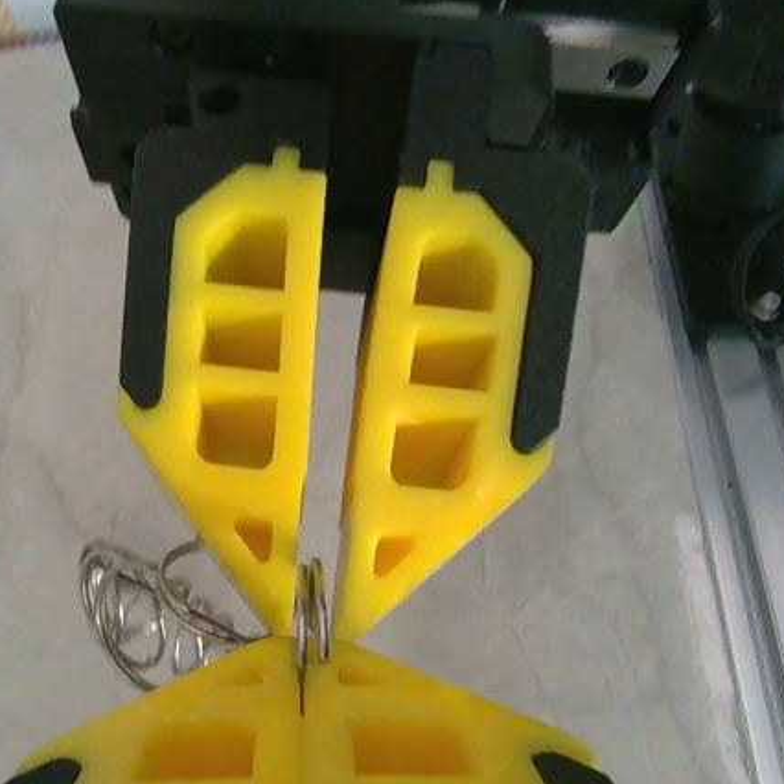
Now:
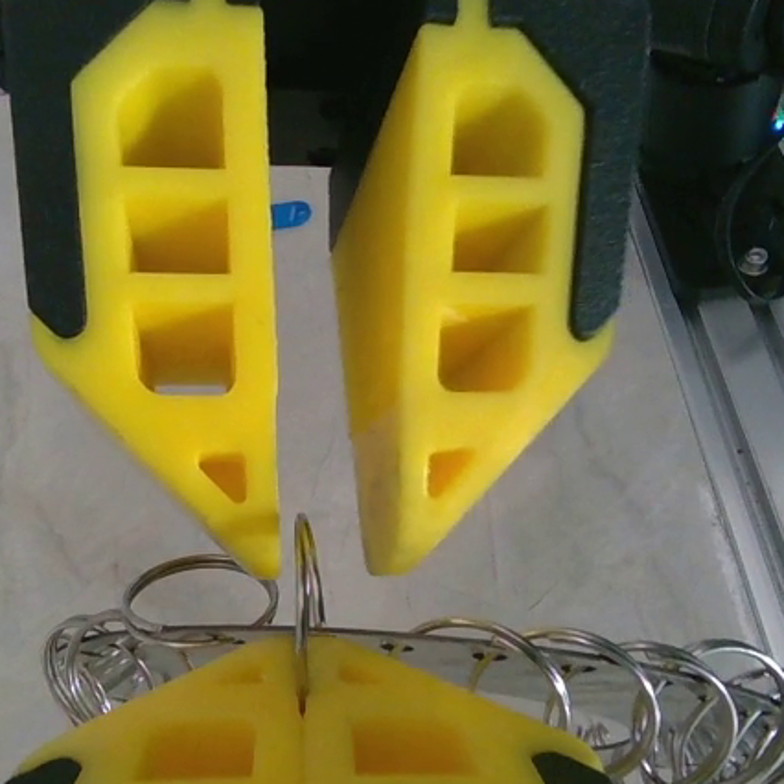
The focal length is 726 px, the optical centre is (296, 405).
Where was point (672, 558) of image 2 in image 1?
[655, 579]
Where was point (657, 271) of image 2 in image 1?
[672, 304]
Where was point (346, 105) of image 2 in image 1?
moved
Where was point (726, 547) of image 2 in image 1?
[706, 575]
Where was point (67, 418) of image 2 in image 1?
[77, 374]
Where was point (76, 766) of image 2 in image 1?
on the gripper
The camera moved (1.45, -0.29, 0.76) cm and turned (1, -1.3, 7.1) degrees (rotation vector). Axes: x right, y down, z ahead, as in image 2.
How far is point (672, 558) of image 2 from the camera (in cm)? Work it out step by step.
In image 1: (655, 579)
Lens distortion: small
Without the rotation = (655, 579) rotated by (-1, 1.3, -7.1) degrees = (697, 547)
Shift in x = 697 - 672 = 25 px
Pixels from centre = 697 - 296 = 401 px
Depth = (focal length × move right - pixels from centre × move ahead) / shift = (726 × 1.45 - 401 × 0.76) / 25 = (1052.7 - 304.76) / 25 = 747.94 / 25 = 29.9 cm
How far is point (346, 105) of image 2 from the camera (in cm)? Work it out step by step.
In image 1: it moved, so can't triangulate
Depth by eye ≈ 11.7 cm
